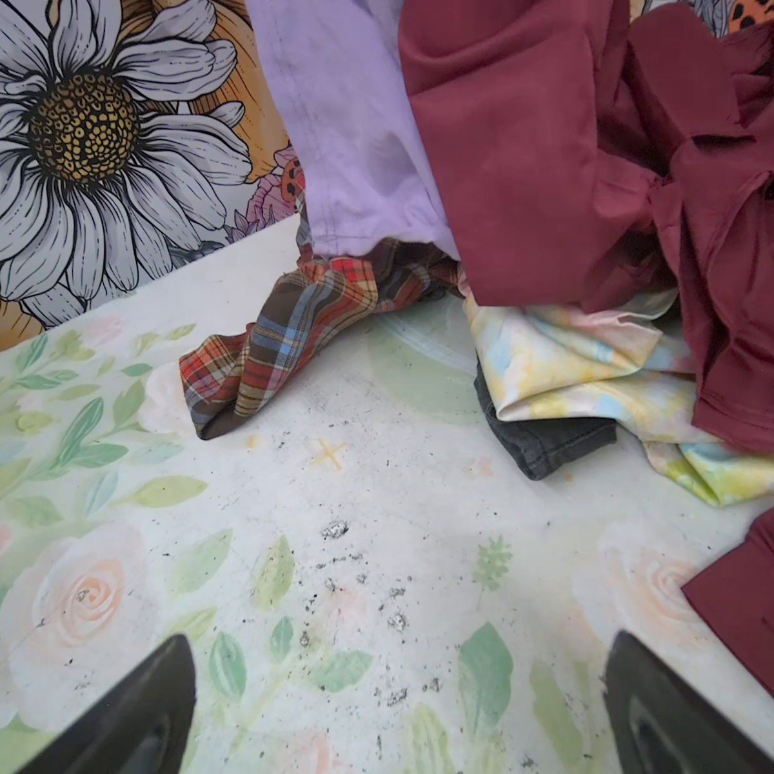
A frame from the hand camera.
Query: Robot, is the cloth at (327, 49) under 6 in from your finger tips?
(A) No
(B) Yes
Result: (A)
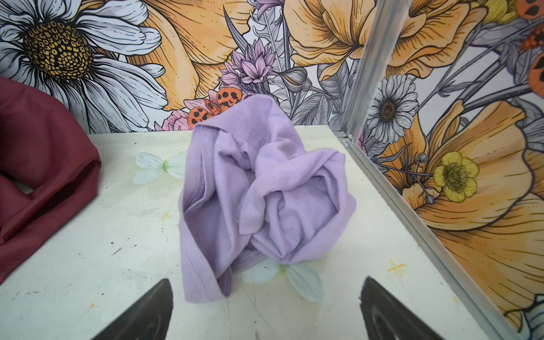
Query: Robot, is the lavender cloth at (265, 200) under 2 in from your finger tips?
(A) No
(B) Yes
Result: (A)
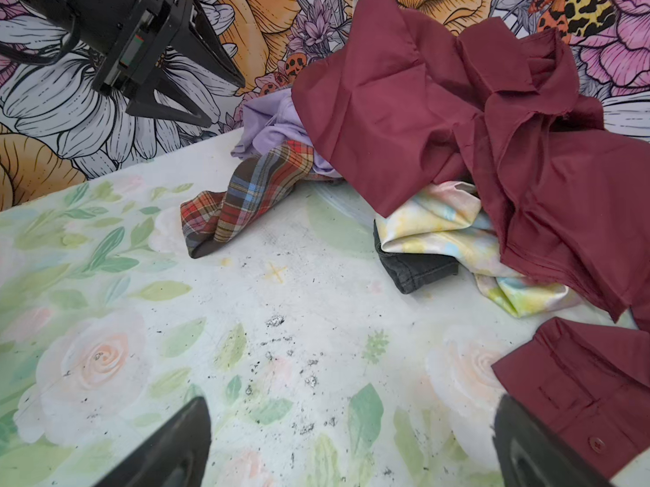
Query: Robot, is the lavender cloth at (281, 125) under 10 in from your finger tips?
(A) Yes
(B) No
Result: (B)
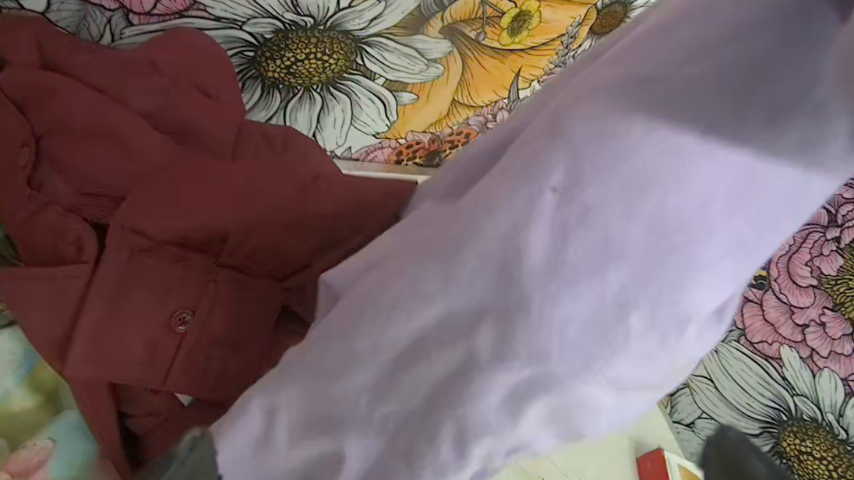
Query: Robot, is the cloth at (177, 213) under 24 in from your finger tips?
(A) Yes
(B) No
Result: (A)
